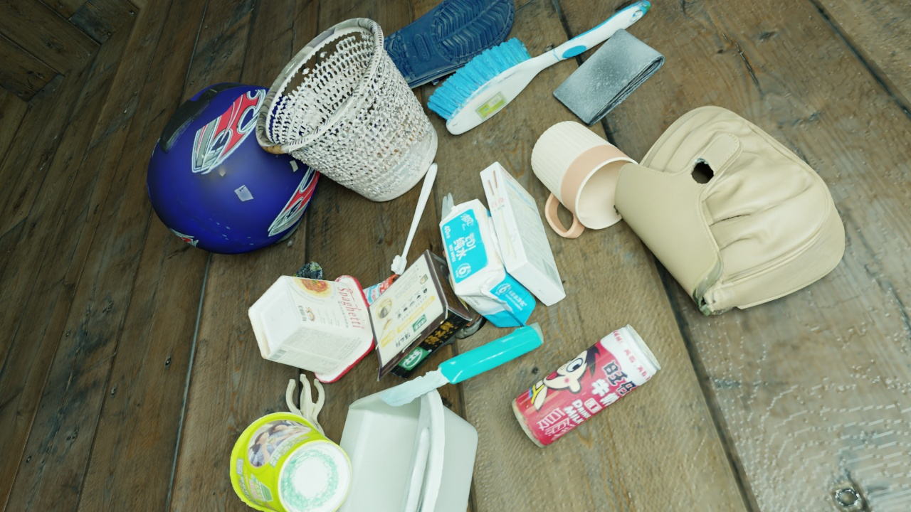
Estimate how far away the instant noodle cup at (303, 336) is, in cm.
81.1
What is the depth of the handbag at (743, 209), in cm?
59.4
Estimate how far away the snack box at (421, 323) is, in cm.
75.4
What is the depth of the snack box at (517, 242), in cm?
72.6
